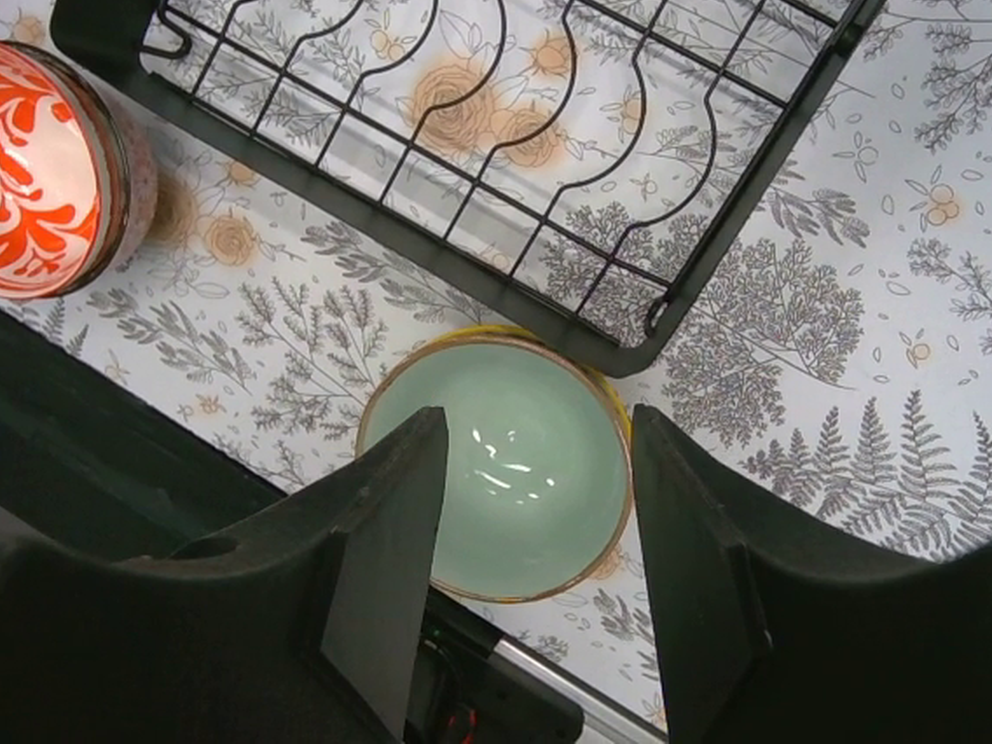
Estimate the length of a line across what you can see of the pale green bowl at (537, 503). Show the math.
Real span ≈ 11.8 cm
Edges: (437, 343), (574, 583)
Span in pixels = √((574 − 437)² + (583 − 343)²) = 276 px
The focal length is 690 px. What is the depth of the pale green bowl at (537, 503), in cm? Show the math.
Depth = focal length × real span ÷ span in pixels = 690 × 11.8 ÷ 276 = 29.5 cm
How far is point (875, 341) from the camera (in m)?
0.321
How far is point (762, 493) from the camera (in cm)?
9.5
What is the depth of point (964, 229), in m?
0.305
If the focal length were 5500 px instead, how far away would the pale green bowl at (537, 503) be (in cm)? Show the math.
Depth = focal length × real span ÷ span in pixels = 5500 × 11.8 ÷ 276 = 235.1 cm
